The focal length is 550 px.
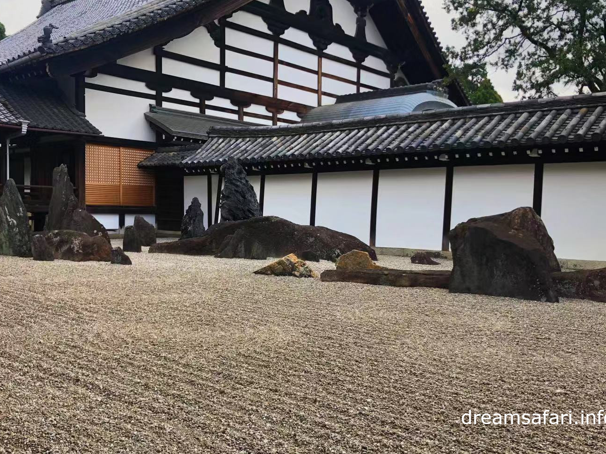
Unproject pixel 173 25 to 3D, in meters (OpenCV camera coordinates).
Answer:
(-3.29, -5.14, 13.79)

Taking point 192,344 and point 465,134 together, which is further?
point 465,134

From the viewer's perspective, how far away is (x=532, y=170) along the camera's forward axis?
9051 mm

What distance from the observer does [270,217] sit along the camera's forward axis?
8.84 m

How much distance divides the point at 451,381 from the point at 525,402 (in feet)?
1.21

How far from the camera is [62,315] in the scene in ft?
13.2

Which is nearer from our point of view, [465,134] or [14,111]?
[465,134]

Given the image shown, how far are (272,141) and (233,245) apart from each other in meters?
4.66

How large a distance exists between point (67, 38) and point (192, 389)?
11.1 metres

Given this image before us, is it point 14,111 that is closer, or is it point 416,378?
point 416,378

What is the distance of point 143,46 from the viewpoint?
1342 centimetres

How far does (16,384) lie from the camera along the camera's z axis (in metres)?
2.56

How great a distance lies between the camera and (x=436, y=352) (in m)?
3.34

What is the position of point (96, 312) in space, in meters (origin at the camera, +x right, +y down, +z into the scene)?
(-1.58, 0.66, 4.14)

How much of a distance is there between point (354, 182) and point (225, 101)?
6.75m

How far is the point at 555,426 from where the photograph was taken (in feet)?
7.67

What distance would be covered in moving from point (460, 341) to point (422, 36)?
698 inches

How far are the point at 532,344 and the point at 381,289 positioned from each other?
227 cm

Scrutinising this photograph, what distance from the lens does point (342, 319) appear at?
13.8ft

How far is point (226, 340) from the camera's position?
347cm

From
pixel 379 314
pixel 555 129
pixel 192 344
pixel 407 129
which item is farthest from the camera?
pixel 407 129

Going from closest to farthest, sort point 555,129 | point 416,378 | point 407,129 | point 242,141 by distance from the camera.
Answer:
point 416,378
point 555,129
point 407,129
point 242,141

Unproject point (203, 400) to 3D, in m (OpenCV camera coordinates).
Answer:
(-0.45, 0.78, 2.45)
